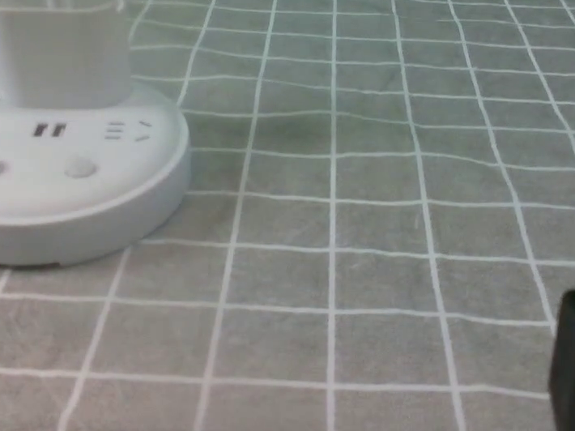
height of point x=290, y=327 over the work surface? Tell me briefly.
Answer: Its height is 0.0 centimetres.
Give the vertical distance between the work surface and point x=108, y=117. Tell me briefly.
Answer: It's 3.2 centimetres up.
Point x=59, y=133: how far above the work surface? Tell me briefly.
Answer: It's 3.2 centimetres up.
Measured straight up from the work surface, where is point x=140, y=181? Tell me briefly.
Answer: Its height is 2.8 centimetres.
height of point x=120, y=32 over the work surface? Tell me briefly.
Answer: It's 7.2 centimetres up.
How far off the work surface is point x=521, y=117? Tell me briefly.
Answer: It's 0.0 centimetres up.
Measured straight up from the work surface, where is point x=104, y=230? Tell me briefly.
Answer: It's 1.5 centimetres up.
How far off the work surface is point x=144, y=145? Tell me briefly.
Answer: Its height is 3.2 centimetres.
